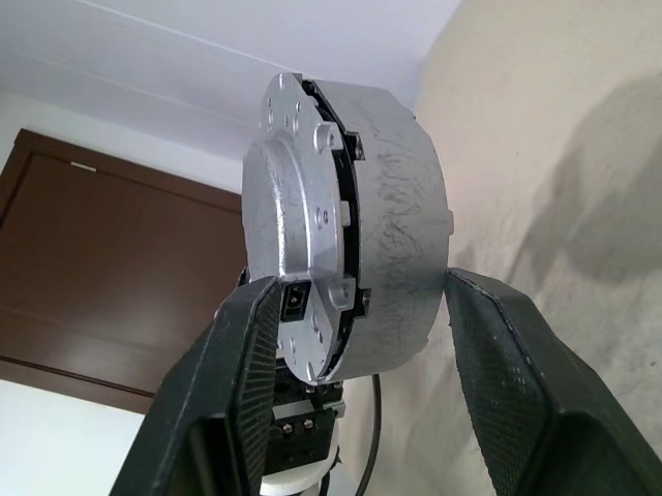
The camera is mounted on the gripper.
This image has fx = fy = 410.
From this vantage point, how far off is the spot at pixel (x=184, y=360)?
6.8cm, roughly.
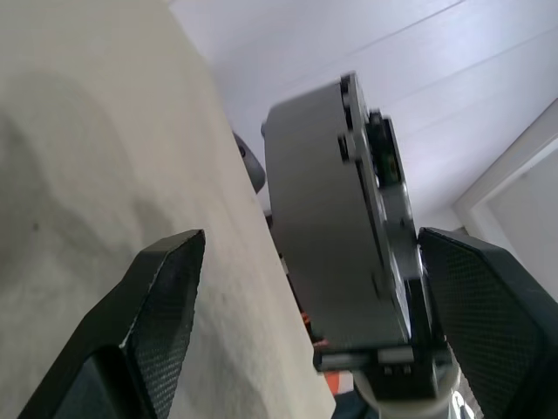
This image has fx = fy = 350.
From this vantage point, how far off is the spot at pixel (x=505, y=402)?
6.6cm, roughly.
